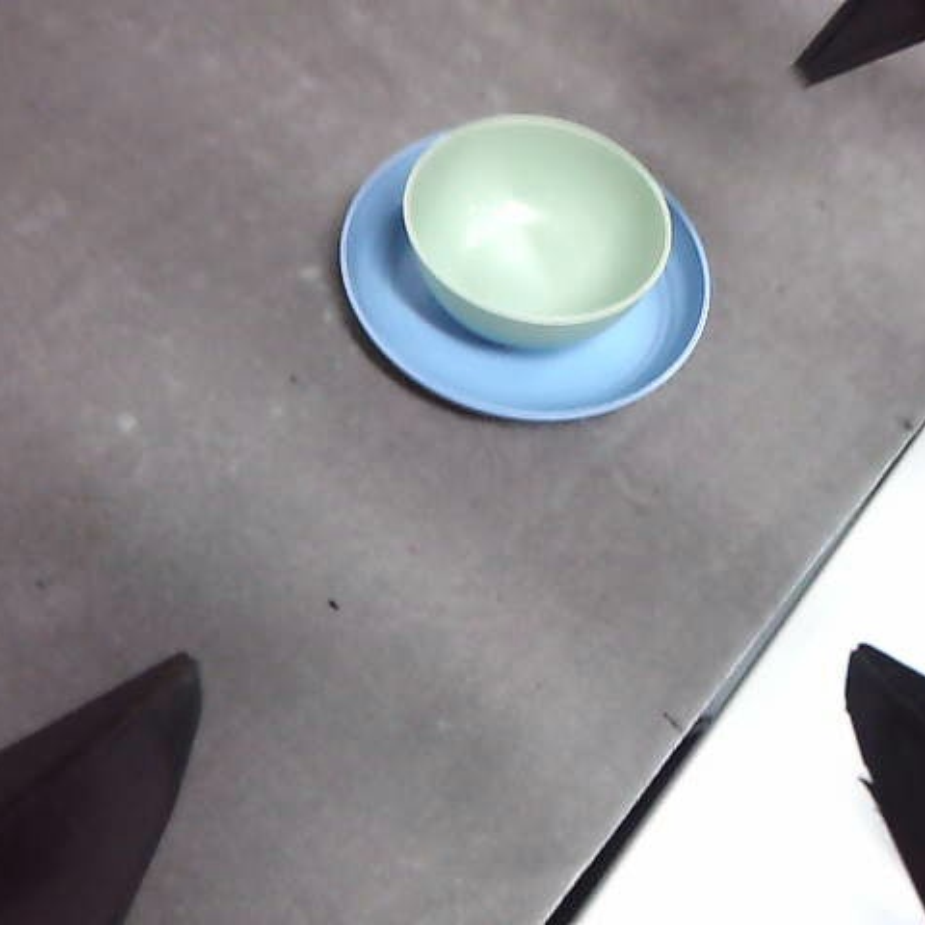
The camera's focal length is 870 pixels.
Operator: In this photo, is the gripper on the left or the right side of the blue plate at x=592, y=376?
Robot: Left
Operator: Image-space vertical direction needed to move the green bowl at x=536, y=220 onto the blue plate at x=592, y=376: up or down?
Robot: Down
